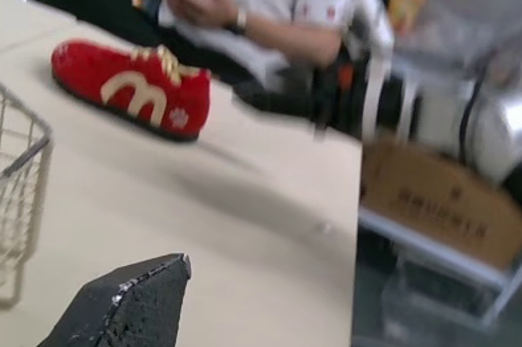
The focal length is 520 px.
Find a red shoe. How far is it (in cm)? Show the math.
Location: (142, 85)
Edges: (61, 45), (207, 112)
Apparent size = √((207 − 61)² + (112 − 45)²) = 161 px
Real size ≈ 14.6 cm
Distance from the camera = focal length × real size ÷ apparent size = 520 × 14.6 ÷ 161 = 47.2 cm
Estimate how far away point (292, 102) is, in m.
0.439
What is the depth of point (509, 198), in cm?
42.2
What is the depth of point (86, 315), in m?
0.069
